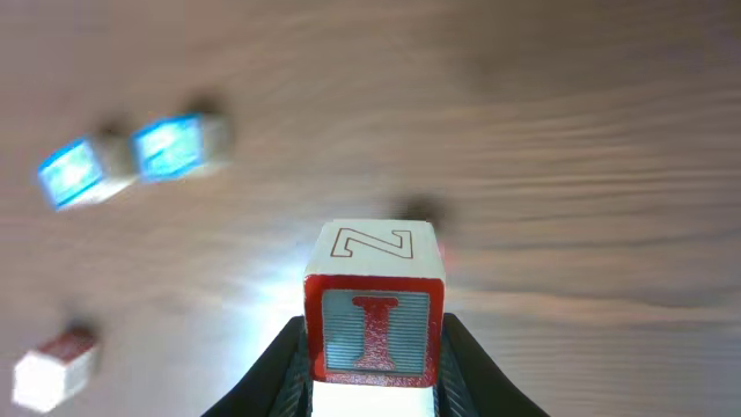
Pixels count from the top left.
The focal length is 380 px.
What does the blue-faced cube at (181, 145) measure across?
=> 1.3 inches.
what is distance of the blue-faced cube at (181, 145) to the camera
=> 8.4 inches.
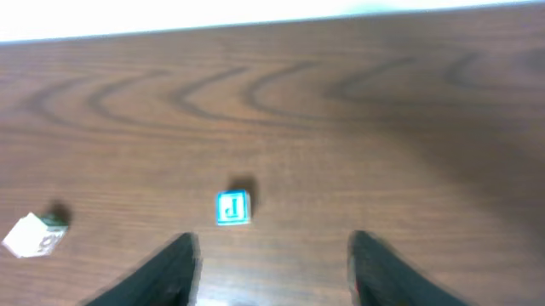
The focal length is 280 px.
what is distance of the blue-faced cube at (233, 199) to the camera
=> 11.0 inches.
